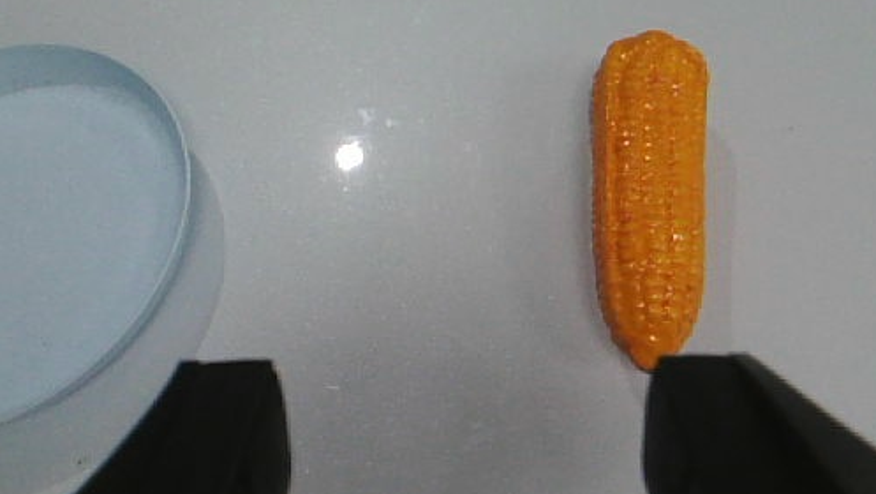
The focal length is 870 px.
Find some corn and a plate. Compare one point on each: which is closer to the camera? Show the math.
Corn: at (651, 82), depth ≈ 33.7 cm
Plate: at (39, 170), depth ≈ 40.1 cm
Comparison: 33.7 < 40.1
Closer: corn
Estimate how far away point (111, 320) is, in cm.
36.0
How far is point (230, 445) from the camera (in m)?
0.10
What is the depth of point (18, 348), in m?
0.36
